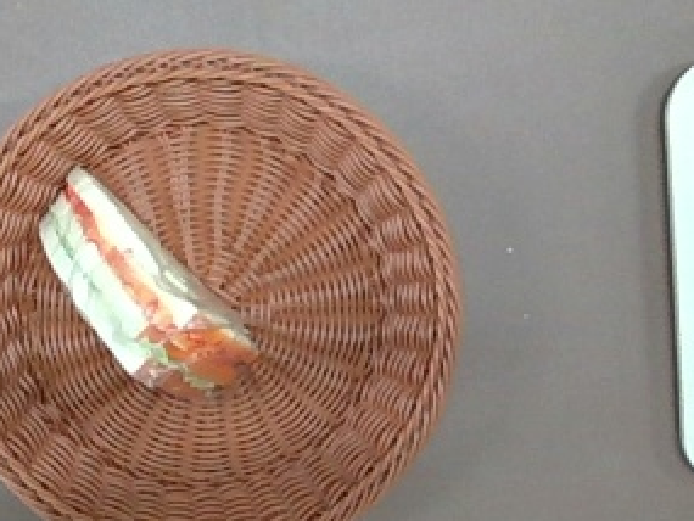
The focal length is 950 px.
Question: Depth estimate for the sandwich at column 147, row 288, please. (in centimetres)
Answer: 48.0

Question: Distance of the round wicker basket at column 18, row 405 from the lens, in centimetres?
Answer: 53.9

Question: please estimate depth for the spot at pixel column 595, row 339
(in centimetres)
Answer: 61.6

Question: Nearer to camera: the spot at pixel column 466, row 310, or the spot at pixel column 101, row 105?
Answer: spot at pixel column 101, row 105

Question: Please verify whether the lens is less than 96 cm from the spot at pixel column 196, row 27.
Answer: Yes

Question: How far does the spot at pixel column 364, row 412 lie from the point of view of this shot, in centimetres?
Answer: 56.8

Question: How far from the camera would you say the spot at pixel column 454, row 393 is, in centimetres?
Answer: 60.6

